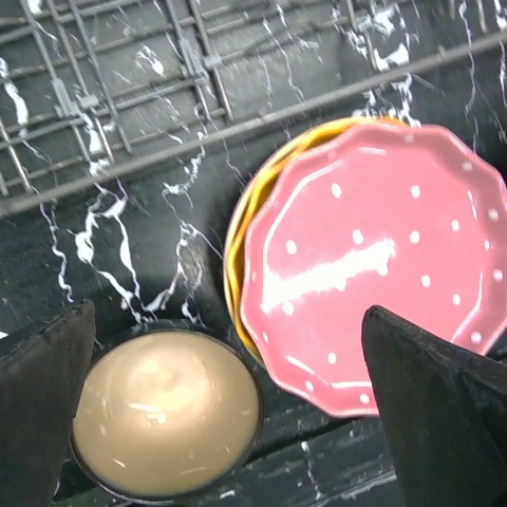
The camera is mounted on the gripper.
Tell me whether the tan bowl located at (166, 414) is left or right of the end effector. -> left
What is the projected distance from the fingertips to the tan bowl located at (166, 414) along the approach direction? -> 4.6 centimetres
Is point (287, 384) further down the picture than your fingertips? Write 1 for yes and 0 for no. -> 1
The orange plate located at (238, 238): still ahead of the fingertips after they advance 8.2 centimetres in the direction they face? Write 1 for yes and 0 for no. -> 1
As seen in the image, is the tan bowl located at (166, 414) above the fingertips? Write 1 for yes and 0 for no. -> 0
